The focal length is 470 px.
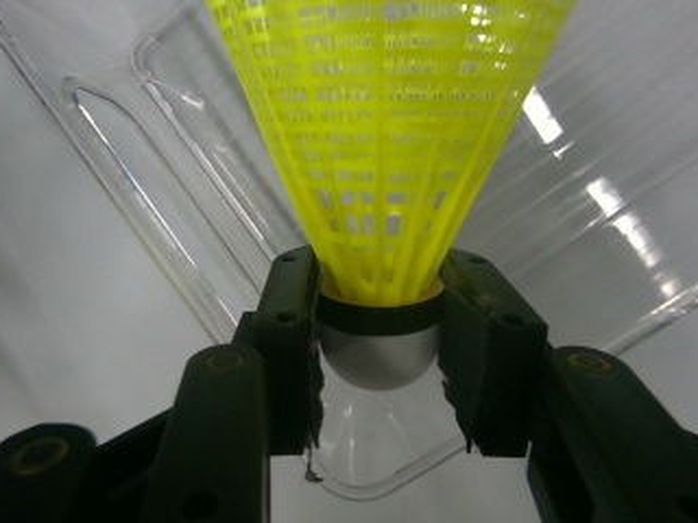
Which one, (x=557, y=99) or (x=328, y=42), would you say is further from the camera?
(x=557, y=99)

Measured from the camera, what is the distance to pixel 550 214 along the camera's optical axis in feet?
0.54

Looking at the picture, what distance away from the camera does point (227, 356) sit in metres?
0.07

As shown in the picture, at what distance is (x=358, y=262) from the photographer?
0.09 m

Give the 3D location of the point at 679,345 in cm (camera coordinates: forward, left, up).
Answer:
(16.6, -11.3, -2.9)

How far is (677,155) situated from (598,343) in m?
0.07

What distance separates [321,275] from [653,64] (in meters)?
0.14

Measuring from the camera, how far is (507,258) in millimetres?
168

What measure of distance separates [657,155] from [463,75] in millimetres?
128

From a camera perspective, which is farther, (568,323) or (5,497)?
(568,323)

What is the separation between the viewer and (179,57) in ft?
0.56

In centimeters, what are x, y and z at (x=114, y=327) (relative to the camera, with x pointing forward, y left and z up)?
(18.1, 9.2, -2.6)

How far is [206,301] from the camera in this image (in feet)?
0.58

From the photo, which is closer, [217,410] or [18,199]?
[217,410]

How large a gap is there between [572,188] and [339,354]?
0.371 feet

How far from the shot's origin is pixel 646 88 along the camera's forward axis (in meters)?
0.16

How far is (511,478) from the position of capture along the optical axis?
175 millimetres

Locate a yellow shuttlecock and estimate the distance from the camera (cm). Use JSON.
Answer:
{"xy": [391, 140], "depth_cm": 7.2}
